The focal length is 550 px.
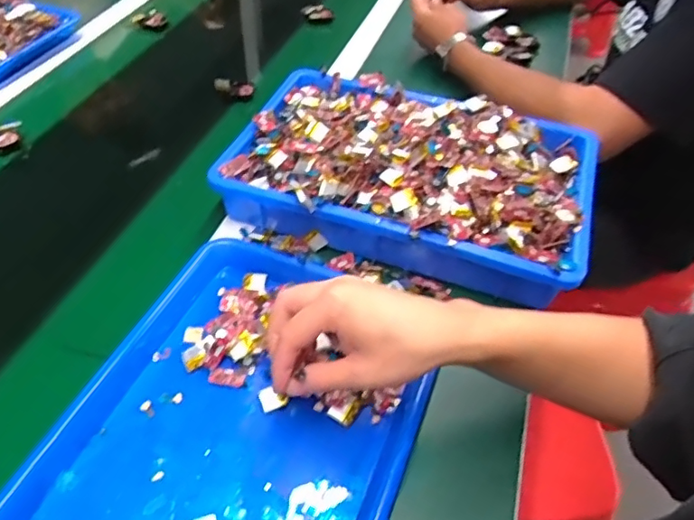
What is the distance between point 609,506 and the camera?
0.69 metres

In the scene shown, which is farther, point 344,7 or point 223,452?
point 344,7

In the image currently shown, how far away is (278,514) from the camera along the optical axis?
0.38 metres

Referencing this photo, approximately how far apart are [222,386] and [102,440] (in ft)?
0.33

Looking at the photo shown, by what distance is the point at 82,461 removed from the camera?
397mm

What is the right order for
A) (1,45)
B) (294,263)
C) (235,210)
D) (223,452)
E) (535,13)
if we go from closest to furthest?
(223,452) → (294,263) → (235,210) → (1,45) → (535,13)

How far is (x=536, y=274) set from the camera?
1.581ft

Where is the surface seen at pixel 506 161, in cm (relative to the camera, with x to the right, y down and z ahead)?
(15.4, -9.6, 54.4)

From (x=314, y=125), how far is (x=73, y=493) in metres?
0.41

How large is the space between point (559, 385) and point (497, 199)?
0.19 meters

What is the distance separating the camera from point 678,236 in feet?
3.04

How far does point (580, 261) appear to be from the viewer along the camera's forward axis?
48.3cm

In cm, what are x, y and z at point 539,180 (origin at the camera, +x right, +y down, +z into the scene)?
(18.6, -7.7, 54.6)

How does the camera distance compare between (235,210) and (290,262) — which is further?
(235,210)

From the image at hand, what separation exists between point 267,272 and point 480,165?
0.23 m

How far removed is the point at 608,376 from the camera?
1.292 feet

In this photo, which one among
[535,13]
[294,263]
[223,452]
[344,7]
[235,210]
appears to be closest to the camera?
[223,452]

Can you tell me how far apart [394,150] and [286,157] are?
112 millimetres

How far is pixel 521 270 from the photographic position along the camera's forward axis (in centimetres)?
48.6

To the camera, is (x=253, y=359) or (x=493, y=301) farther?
(x=493, y=301)

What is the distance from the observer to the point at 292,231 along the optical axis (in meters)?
0.57

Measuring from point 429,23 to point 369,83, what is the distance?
21.3 cm

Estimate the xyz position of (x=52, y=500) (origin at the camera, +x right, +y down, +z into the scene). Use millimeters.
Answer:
(-214, 175, 378)
